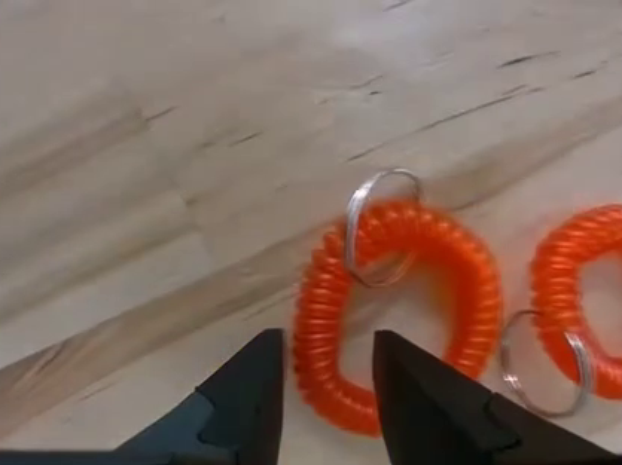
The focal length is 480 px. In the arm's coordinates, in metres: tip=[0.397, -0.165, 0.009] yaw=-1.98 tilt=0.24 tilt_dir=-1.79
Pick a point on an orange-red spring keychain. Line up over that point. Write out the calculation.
Orange-red spring keychain: pixel (398, 228)
Spot straight below the gripper: (335, 356)
Error right in the image ≈ 0.012 m
Error up in the image ≈ 0.030 m
Image right, in the arm's axes = (cos(yaw), sin(yaw)) = (cos(-1.98), sin(-1.98)) = (-0.398, -0.917)
Image up, in the arm's axes = (-sin(yaw), cos(yaw)) = (0.917, -0.398)
Move = error right * image right + error up * image up = 0.012 * (-0.398, -0.917) + 0.030 * (0.917, -0.398) = (0.023, -0.023) m
Goal = tip + move = (0.397, -0.165) + (0.023, -0.023) = (0.420, -0.188) m
Length of the move = sqrt(0.023^2 + (-0.023)^2) = 0.033 m
Lined up to begin with (within 0.02 m)? 0.033 >= 0.02, so no
